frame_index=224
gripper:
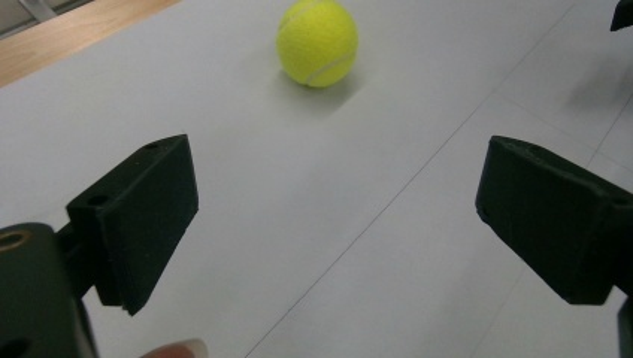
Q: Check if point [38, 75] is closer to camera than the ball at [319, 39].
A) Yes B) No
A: B) No
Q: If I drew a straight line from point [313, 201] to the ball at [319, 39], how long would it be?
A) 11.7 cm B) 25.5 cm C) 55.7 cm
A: A) 11.7 cm
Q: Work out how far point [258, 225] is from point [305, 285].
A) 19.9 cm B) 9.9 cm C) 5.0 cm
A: C) 5.0 cm
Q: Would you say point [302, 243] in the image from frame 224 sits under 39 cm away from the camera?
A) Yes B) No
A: A) Yes
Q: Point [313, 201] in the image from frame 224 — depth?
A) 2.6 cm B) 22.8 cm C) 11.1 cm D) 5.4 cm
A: B) 22.8 cm
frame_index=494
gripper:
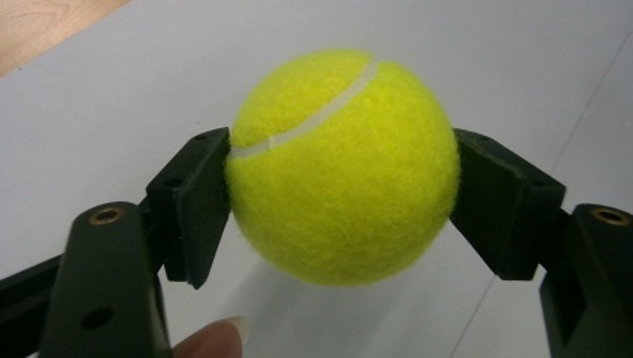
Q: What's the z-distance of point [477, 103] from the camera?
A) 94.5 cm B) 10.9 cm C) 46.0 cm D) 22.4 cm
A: D) 22.4 cm
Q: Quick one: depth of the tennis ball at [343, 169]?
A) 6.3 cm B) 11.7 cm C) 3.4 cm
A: A) 6.3 cm
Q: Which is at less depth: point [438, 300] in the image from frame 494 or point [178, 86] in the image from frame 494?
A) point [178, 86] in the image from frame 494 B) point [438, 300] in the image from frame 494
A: B) point [438, 300] in the image from frame 494
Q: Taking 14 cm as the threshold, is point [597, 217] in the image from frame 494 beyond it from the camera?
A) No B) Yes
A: A) No
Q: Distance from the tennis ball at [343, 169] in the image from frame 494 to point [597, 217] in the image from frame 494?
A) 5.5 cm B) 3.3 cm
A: A) 5.5 cm
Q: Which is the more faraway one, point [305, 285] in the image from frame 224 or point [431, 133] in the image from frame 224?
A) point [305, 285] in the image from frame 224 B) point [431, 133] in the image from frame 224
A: B) point [431, 133] in the image from frame 224
